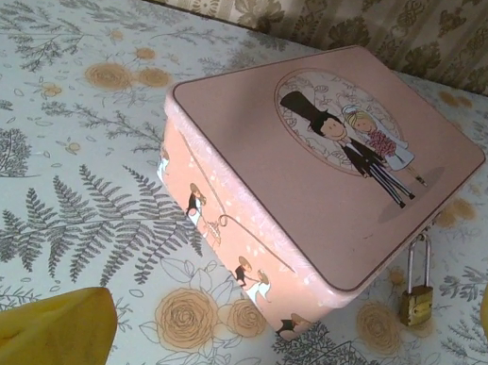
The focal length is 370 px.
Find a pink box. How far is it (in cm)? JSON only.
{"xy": [296, 168], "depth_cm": 24.2}
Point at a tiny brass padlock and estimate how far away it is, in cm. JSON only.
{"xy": [418, 301], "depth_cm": 29.0}
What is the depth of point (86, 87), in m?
0.330
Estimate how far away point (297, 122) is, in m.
0.273
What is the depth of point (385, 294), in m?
0.309
